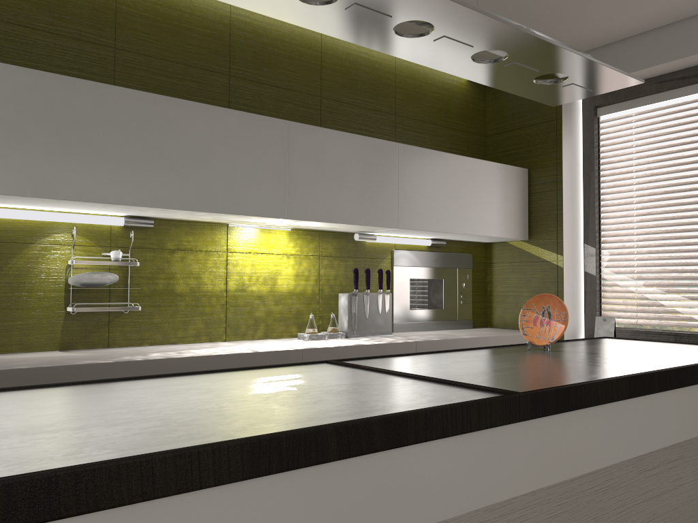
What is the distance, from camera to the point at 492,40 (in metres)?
1.57

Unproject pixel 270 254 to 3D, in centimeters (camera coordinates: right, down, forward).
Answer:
(-38, -3, 294)

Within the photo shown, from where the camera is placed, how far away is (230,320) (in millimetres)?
2794

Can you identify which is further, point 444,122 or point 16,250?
point 444,122

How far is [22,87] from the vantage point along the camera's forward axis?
1997 millimetres

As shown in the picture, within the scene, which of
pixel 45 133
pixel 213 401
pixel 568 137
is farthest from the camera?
pixel 568 137

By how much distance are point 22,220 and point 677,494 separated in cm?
252

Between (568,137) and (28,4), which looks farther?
(568,137)

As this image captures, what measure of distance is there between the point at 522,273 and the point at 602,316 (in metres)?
0.52

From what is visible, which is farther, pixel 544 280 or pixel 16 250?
pixel 544 280

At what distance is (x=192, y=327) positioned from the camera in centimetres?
268

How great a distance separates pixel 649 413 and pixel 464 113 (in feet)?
8.78

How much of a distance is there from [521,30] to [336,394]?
1.01 meters

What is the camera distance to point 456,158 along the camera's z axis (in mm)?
3275

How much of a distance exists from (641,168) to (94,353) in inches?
115

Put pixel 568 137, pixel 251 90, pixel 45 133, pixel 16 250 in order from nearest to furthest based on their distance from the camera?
pixel 45 133 → pixel 16 250 → pixel 251 90 → pixel 568 137

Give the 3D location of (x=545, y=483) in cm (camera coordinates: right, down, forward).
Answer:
(40, 45, 123)

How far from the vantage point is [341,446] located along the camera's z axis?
2.99ft

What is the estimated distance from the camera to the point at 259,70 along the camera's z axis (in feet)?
9.61

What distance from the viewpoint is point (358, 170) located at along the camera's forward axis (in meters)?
2.86

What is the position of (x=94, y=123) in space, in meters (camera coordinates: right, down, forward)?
(-0.90, -0.49, 2.13)

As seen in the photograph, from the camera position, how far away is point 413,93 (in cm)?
356

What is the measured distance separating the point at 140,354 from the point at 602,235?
8.59 ft
